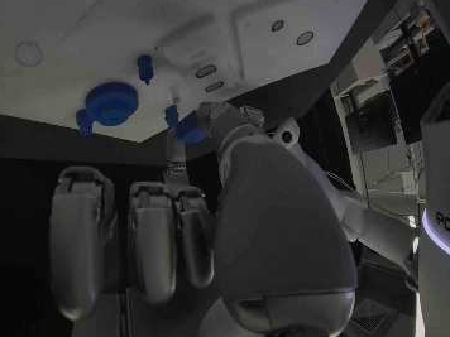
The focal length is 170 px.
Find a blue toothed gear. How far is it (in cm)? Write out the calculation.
Position in the image: (113, 104)
Edge pixels: (112, 82), (112, 125)
Span in the image = 125 - 82 = 43 px
Physical span ≈ 4.3 cm
Depth = focal length · physical span / span in the image = 170 · 4.3 / 43 = 17.0 cm
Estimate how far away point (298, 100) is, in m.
0.41
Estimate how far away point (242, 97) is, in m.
0.30
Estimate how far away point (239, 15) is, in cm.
12.0
